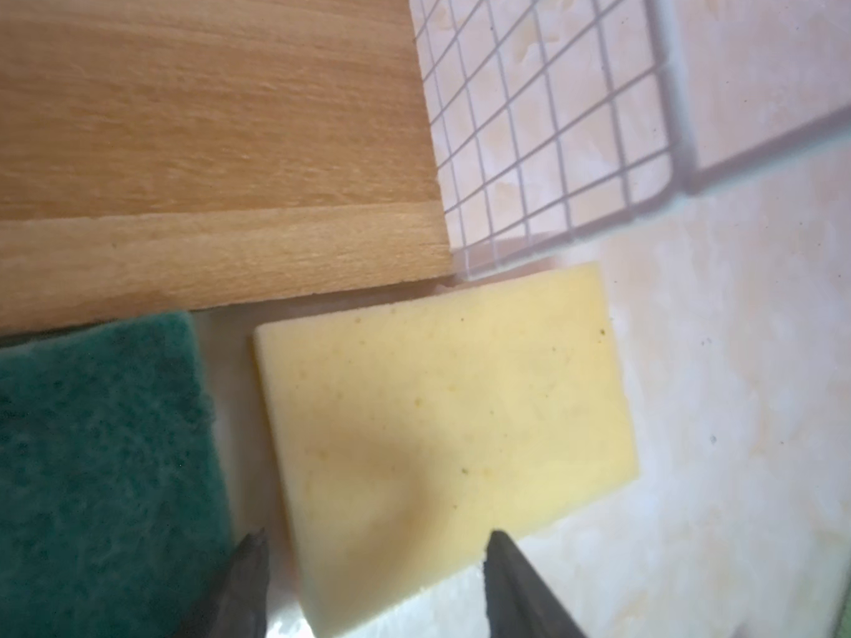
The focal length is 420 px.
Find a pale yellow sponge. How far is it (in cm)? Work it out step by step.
Position in the image: (449, 418)
Endpoints: (426, 299), (475, 560)
Apparent span = sqrt((475 - 426)^2 + (560 - 299)^2) = 266 px
Physical span ≈ 6.8 cm
Distance from the camera = focal length * physical span / apparent span = 420 * 6.8 / 266 = 10.7 cm
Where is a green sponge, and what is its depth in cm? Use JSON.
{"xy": [12, 529], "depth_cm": 7.6}
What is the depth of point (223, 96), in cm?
10.5
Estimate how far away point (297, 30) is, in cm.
11.4
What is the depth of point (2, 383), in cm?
7.7
